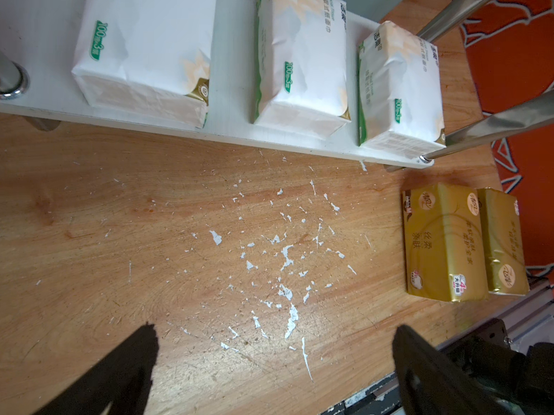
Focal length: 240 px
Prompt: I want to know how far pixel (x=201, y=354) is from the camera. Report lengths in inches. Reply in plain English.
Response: I'd estimate 10.3 in.

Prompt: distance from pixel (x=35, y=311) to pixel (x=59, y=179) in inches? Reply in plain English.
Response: They're about 4.6 in apart.

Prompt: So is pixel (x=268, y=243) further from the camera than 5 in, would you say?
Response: Yes

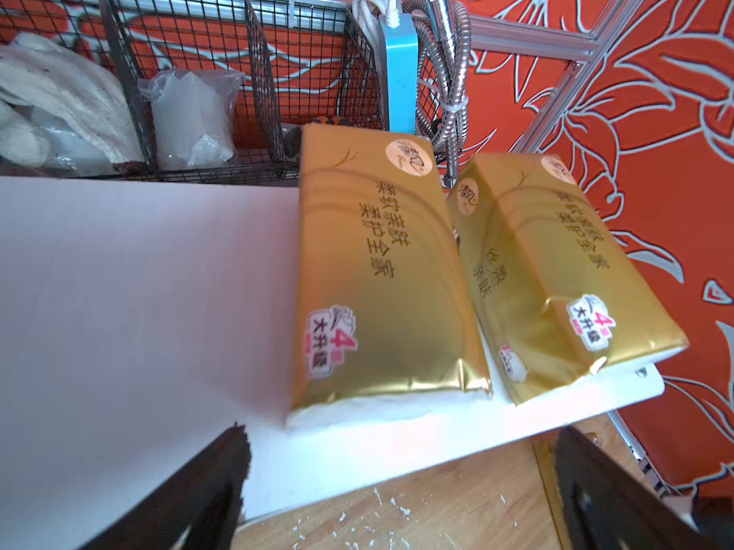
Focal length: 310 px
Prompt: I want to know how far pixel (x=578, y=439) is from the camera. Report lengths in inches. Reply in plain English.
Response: I'd estimate 3.1 in.

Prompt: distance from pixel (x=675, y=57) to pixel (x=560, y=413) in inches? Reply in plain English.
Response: They're about 23.1 in apart.

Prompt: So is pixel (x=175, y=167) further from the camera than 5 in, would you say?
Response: Yes

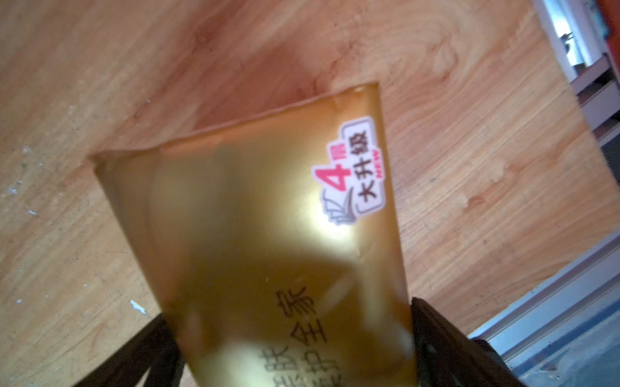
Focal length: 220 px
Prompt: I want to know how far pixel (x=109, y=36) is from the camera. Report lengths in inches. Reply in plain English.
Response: I'd estimate 4.5 in.

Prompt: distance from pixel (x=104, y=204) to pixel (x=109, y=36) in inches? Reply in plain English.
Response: They're about 3.5 in apart.

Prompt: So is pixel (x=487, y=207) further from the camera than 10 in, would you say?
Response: No

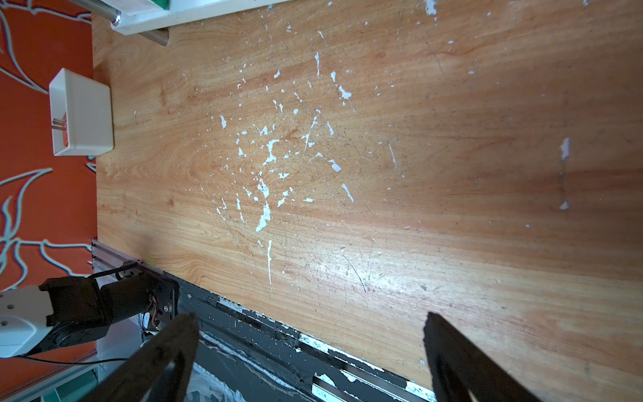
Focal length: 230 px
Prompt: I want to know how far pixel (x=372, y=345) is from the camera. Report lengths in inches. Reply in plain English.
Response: I'd estimate 8.6 in.

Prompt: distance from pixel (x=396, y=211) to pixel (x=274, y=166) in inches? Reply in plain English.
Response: They're about 5.7 in apart.

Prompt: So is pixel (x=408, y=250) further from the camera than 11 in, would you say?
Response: No

